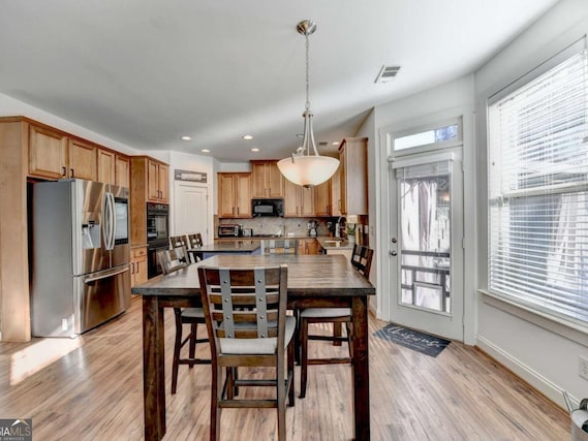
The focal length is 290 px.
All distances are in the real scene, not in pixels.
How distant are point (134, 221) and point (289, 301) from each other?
13.2 feet

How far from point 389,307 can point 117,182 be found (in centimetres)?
423

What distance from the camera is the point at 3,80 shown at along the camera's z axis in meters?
2.75

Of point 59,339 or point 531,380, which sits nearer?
point 531,380

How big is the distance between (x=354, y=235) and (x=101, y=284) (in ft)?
11.8

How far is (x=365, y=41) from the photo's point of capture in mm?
2209

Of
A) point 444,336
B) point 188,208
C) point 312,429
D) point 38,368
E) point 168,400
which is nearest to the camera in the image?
point 312,429

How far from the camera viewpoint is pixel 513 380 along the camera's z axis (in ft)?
7.18

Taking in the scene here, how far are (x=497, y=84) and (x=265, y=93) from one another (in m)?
2.16

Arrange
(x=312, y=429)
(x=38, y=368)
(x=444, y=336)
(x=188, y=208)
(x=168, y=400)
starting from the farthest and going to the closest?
1. (x=188, y=208)
2. (x=444, y=336)
3. (x=38, y=368)
4. (x=168, y=400)
5. (x=312, y=429)

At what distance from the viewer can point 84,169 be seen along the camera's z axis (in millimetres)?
3726

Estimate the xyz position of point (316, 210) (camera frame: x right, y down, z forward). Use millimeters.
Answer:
(509, -229, 6413)

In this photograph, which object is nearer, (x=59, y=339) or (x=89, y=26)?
(x=89, y=26)

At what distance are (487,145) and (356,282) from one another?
1.96 m

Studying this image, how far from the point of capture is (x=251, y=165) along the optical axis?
257 inches

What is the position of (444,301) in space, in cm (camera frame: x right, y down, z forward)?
(158, 84, 301)

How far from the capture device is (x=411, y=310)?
325 centimetres

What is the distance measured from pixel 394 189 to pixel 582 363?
2.11m

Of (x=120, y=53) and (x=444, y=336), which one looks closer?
(x=120, y=53)

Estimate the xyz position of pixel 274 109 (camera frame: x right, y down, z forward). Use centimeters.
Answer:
(-24, -136, 358)

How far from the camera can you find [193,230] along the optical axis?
18.9 feet

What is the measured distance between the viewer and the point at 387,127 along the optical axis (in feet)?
11.2

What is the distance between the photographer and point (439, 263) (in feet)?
10.00
